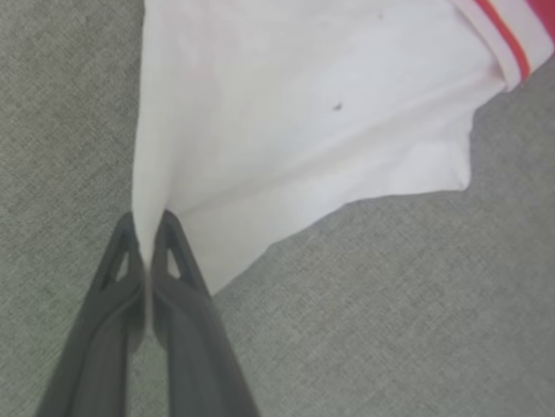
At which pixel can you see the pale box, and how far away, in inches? I can't see the pale box here.
